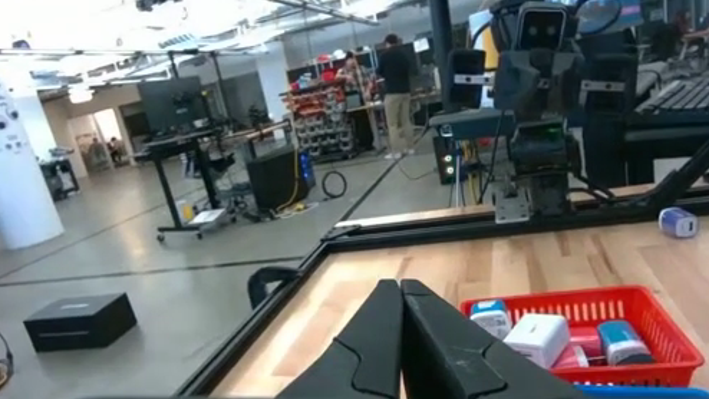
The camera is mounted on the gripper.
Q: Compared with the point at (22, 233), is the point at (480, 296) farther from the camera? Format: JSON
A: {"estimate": false}
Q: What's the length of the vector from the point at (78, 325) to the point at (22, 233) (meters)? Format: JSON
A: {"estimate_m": 2.77}
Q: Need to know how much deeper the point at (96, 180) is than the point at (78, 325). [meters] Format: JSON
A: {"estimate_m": 3.16}
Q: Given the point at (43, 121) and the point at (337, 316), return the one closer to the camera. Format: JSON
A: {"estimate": "point at (337, 316)"}
